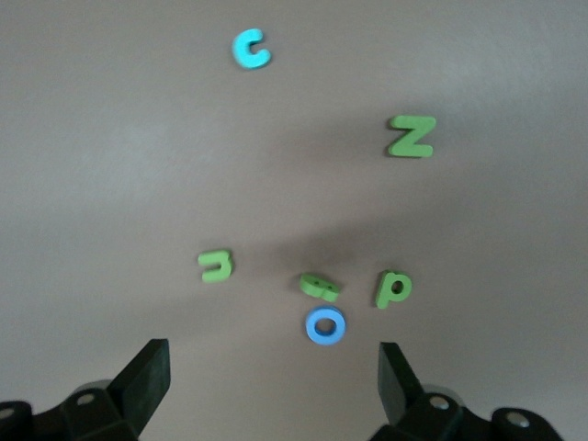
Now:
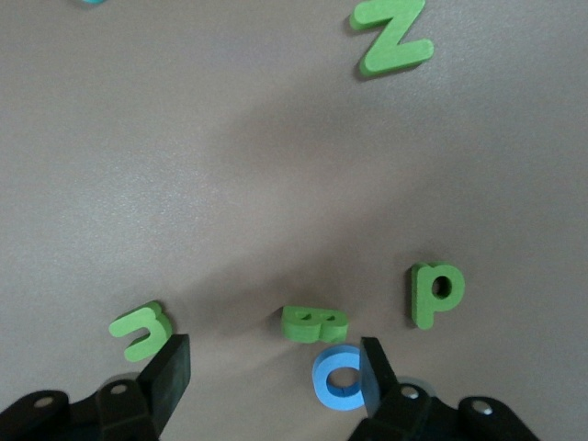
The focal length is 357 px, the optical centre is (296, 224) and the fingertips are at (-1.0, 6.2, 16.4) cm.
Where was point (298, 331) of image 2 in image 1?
[310, 288]
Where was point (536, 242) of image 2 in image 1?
[460, 276]
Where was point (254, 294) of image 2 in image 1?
[287, 260]
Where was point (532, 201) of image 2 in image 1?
[464, 252]
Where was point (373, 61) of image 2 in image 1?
[396, 148]
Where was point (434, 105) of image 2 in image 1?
[424, 181]
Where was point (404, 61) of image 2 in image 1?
[414, 154]
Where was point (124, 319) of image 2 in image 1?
[208, 255]
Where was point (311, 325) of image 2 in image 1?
[318, 287]
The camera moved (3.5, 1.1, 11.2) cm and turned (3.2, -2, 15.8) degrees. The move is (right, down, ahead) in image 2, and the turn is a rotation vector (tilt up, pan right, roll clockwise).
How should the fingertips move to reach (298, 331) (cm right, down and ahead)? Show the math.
In image 1: (310, 288)
Lens distortion: small
Corrected for the turn = (310, 288) rotated by (-3.2, 2, -15.8) degrees = (342, 301)
Shift in x = 342 - 298 = 44 px
Pixels from centre = 342 - 296 = 46 px
Depth = (focal length * move right - pixels from centre * move ahead) / shift = (357 * 3.5 - 46 * 11.2) / 44 = (1249.5 - 515.2) / 44 = 734.3 / 44 = 16.7 cm
Right of the camera = (x - centre x) * depth / focal length = (298 - 296) * 16.7 / 357 = 0.1 cm
Down from the camera = (y - centre y) * depth / focal length = (331 - 224) * 16.7 / 357 = 5.0 cm
Offset = (right, down, depth) - fingertips = (0.1, 5.0, 16.7) - (-1.0, 6.2, 16.4) = (1.1, -1.2, 0.3) cm
Between the fingers? maybe
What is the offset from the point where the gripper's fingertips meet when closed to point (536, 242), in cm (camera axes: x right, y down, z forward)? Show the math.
In image 1: (460, 276)
Lens distortion: small
Corrected for the turn = (460, 276) rotated by (-3.2, 2, -15.8) degrees = (487, 248)
Shift in x = 487 - 536 = -49 px
Pixels from centre = 487 - 296 = 191 px
Depth = (focal length * move right - pixels from centre * move ahead) / shift = (357 * 3.5 - 191 * 11.2) / (-49) = (1249.5 - 2139.2) / (-49) = -889.7 / (-49) = 18.2 cm
Right of the camera = (x - centre x) * depth / focal length = (536 - 296) * 18.2 / 357 = 12.2 cm
Down from the camera = (y - centre y) * depth / focal length = (242 - 224) * 18.2 / 357 = 0.9 cm
Offset = (right, down, depth) - fingertips = (12.2, 0.9, 18.2) - (-1.0, 6.2, 16.4) = (13.2, -5.3, 1.8) cm
Between the fingers? no
